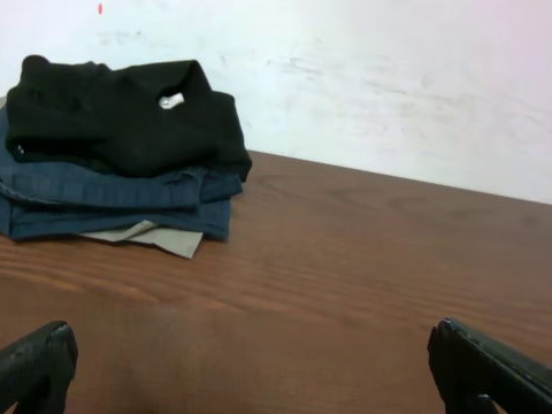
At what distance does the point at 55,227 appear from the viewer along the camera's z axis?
1.049ft

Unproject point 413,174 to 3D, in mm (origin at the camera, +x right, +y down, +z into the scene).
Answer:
(233, -56, 650)

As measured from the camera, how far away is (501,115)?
605 mm

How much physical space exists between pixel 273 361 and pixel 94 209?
0.200 meters

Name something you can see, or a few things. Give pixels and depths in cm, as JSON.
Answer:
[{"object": "white wall", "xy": [401, 82], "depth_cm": 56.9}]

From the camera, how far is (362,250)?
1.452 ft

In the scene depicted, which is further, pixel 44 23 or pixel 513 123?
pixel 513 123

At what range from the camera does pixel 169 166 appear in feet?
1.147

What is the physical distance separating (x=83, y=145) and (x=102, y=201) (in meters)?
0.060

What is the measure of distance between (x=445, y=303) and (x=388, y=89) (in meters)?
0.329

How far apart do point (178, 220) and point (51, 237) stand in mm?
121

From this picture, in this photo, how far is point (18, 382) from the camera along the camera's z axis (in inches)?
2.69

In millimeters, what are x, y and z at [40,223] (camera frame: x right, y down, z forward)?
(-208, 15, 316)

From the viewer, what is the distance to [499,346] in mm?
81

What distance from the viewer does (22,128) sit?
0.315 m

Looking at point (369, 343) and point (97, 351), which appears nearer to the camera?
point (97, 351)

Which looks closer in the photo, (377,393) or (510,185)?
(377,393)

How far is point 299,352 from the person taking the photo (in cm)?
29.8
